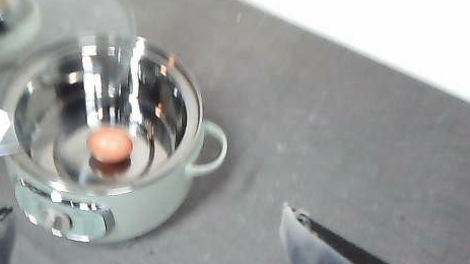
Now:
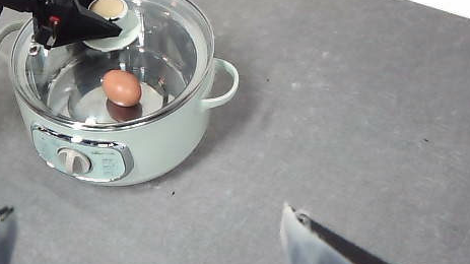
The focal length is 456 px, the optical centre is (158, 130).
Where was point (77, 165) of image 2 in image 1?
[58, 224]
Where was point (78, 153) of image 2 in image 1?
[60, 213]
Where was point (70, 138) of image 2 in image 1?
[52, 197]
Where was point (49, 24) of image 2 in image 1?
moved
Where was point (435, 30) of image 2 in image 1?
[420, 103]
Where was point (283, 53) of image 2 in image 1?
[272, 112]
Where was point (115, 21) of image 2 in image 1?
moved
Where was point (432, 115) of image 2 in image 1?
[410, 192]
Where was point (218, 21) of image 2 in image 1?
[210, 71]
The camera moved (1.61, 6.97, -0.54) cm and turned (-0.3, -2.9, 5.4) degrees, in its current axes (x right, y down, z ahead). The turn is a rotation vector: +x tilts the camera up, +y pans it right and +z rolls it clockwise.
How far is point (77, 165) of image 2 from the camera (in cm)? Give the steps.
Same point in image 1: (58, 224)
Lens distortion: small
Without the rotation = (58, 224) rotated by (0.3, 2.9, -5.4) degrees = (91, 228)
Parallax in y = 228 - 165 = 63 px
Pixels from centre = 228 - 130 = 98 px
Depth = (focal length × move down - pixels from centre × move ahead) / parallax = (456 × 6.97 - 98 × (-0.54)) / 63 = (3178.32 - (-52.92)) / 63 = 3231.24 / 63 = 51.3 cm
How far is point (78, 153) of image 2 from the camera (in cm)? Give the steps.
Same point in image 1: (60, 213)
Lens distortion: small
Without the rotation = (60, 213) rotated by (0.3, 2.9, -5.4) degrees = (92, 217)
Parallax in y = 217 - 153 = 64 px
Pixels from centre = 217 - 130 = 87 px
Depth = (focal length × move down - pixels from centre × move ahead) / parallax = (456 × 6.97 - 87 × (-0.54)) / 64 = (3178.32 - (-46.98)) / 64 = 3225.3 / 64 = 50.4 cm
